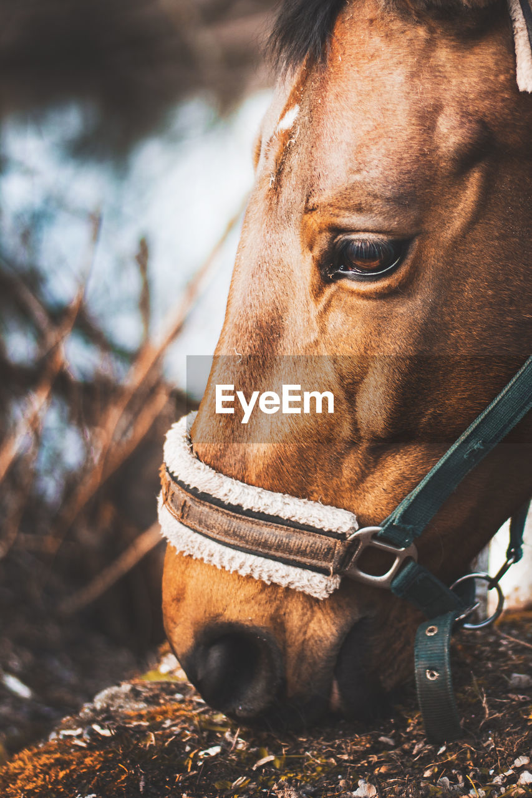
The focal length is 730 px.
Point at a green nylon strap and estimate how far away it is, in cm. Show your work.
Pixel: (437, 679)
Edge pixels: (434, 618), (440, 741)
Size in pixels = sqrt((440 - 434)^2 + (741 - 618)^2) = 123 px
True size: about 10.2 cm
Distance from the camera = focal length * true size / size in pixels = 730 * 10.2 / 123 = 60.5 cm
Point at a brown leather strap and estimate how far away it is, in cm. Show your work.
Pixel: (258, 532)
Edge pixels: (162, 496), (349, 563)
Size in pixels = sqrt((349 - 162)^2 + (563 - 496)^2) = 199 px
True size: about 16.2 cm
Distance from the camera = focal length * true size / size in pixels = 730 * 16.2 / 199 = 59.4 cm
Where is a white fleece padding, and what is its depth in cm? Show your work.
Pixel: (247, 501)
Edge pixels: (165, 464), (339, 578)
Size in pixels = sqrt((339 - 165)^2 + (578 - 464)^2) = 208 px
True size: about 17.1 cm
Distance from the camera = focal length * true size / size in pixels = 730 * 17.1 / 208 = 60.0 cm
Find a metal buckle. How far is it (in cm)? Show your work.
Pixel: (381, 547)
Edge pixels: (353, 556), (417, 559)
Size in pixels = sqrt((417 - 353)^2 + (559 - 556)^2) = 64 px
True size: about 5.3 cm
Distance from the camera = focal length * true size / size in pixels = 730 * 5.3 / 64 = 60.5 cm
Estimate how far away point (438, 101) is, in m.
0.578
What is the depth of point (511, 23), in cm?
58.1
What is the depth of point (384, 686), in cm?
64.5
